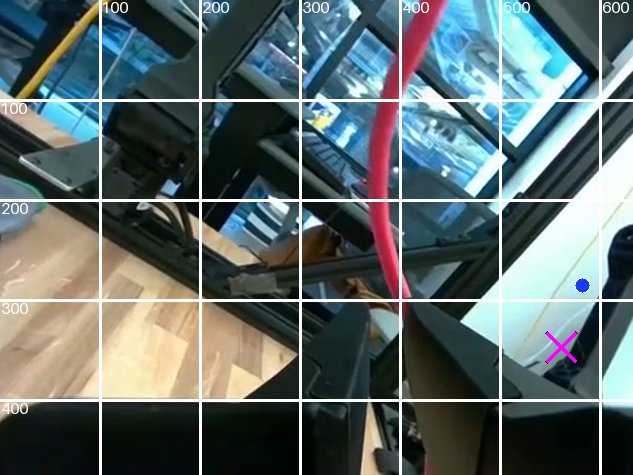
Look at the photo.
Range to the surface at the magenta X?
2.53 meters
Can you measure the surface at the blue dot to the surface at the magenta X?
0.40 meters
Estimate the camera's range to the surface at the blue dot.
2.53 meters
